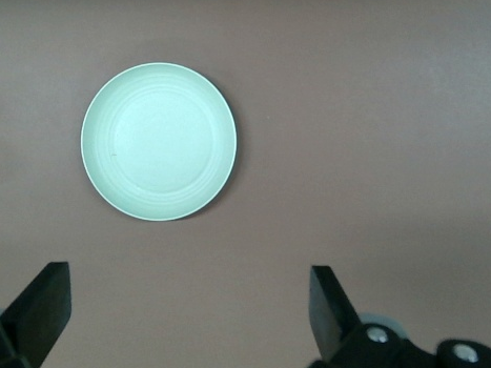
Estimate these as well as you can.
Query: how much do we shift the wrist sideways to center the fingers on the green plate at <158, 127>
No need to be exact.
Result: My estimate is 3 in left.
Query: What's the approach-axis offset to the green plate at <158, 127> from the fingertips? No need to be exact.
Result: It's 17 in.
